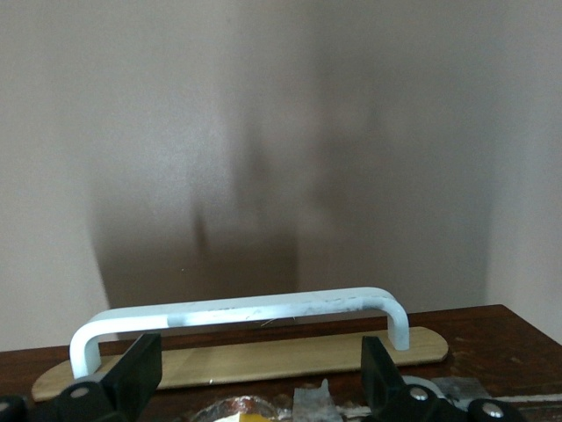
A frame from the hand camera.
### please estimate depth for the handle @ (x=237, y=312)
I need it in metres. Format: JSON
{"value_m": 0.165}

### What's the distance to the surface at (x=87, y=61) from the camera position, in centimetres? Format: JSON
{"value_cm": 26.1}

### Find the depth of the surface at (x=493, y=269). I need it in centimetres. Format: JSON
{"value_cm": 32.2}

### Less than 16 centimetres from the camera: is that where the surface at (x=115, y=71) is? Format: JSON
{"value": false}

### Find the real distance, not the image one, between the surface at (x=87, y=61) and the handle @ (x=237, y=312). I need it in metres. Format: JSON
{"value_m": 0.232}

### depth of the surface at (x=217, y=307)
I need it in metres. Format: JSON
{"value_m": 0.167}

